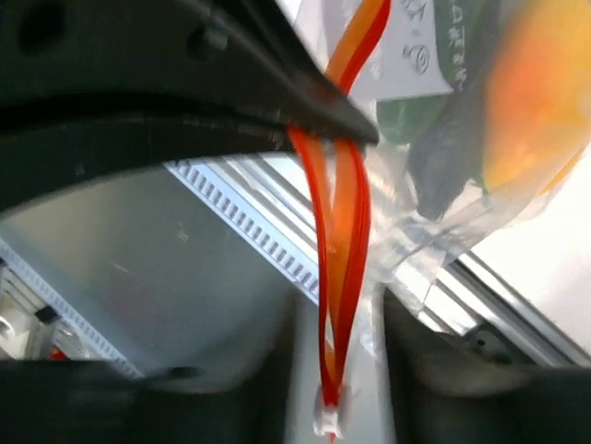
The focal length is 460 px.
Distance from the end of the fingers to the hanging zipper strip, please. Answer: About 0.9 inches
